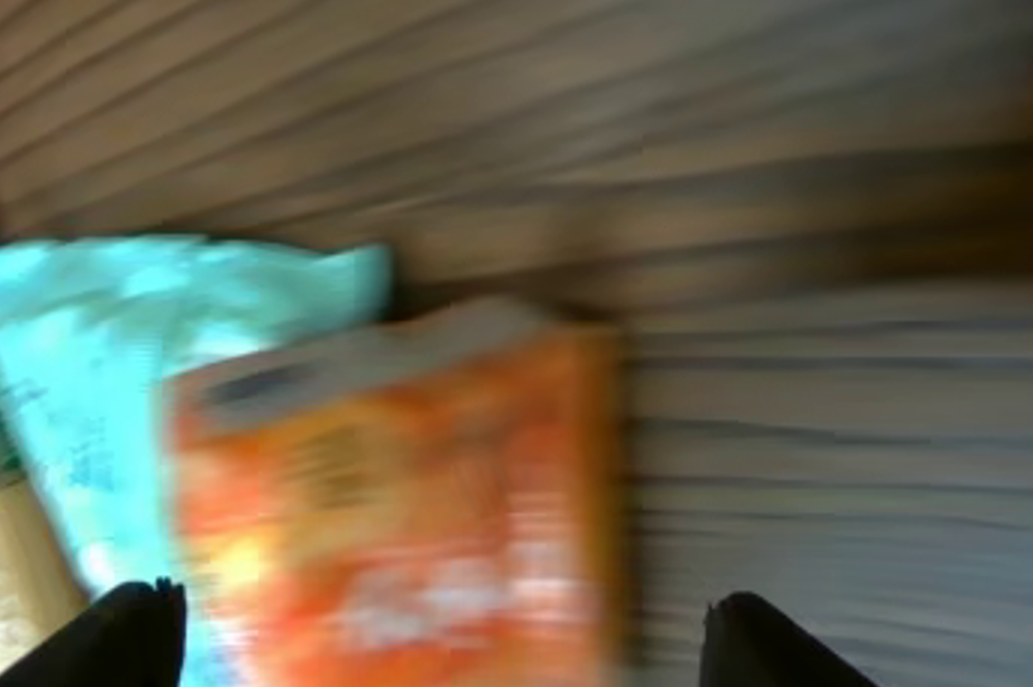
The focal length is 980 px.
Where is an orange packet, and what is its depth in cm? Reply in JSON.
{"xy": [394, 448], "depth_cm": 11.5}
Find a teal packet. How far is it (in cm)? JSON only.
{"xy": [100, 316], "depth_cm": 15.9}
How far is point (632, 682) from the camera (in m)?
0.157
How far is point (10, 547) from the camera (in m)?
0.200
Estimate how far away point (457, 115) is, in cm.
13.8
